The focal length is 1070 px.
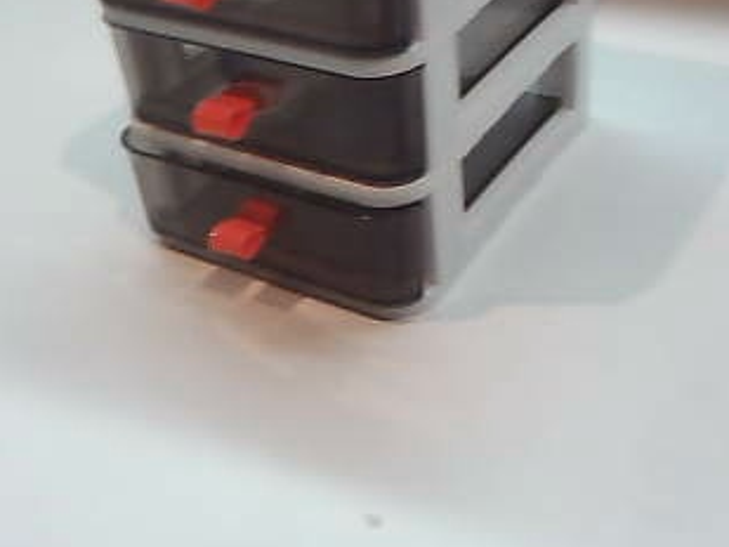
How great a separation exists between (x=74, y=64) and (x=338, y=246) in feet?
0.869

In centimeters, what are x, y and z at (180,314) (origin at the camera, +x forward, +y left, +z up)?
(40.8, 6.9, -1.5)

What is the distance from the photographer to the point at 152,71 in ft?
1.271

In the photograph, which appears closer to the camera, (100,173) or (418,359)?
(418,359)

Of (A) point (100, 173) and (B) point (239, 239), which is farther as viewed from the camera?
(A) point (100, 173)

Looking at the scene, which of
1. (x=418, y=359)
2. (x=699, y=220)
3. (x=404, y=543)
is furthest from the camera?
(x=699, y=220)

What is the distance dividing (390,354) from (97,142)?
0.687 feet

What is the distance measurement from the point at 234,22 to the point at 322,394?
0.420 ft

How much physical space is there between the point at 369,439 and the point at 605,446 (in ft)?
0.245

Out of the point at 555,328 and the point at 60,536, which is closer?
the point at 60,536

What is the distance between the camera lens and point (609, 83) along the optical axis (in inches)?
19.95

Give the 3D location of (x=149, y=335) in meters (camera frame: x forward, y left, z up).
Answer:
(0.400, 0.079, -0.023)

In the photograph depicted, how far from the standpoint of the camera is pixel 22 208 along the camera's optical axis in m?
0.473

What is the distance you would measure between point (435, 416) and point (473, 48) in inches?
5.30

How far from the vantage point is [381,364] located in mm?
376

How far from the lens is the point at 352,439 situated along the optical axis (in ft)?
1.151

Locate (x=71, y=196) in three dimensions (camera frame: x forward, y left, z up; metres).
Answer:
(0.476, 0.129, 0.034)

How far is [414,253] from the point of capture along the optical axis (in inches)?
14.80

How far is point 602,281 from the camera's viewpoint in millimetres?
398

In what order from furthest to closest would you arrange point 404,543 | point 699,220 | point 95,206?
1. point 95,206
2. point 699,220
3. point 404,543

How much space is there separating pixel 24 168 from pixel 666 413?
0.310m

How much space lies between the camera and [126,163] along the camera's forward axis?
493mm

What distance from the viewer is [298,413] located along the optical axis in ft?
1.186
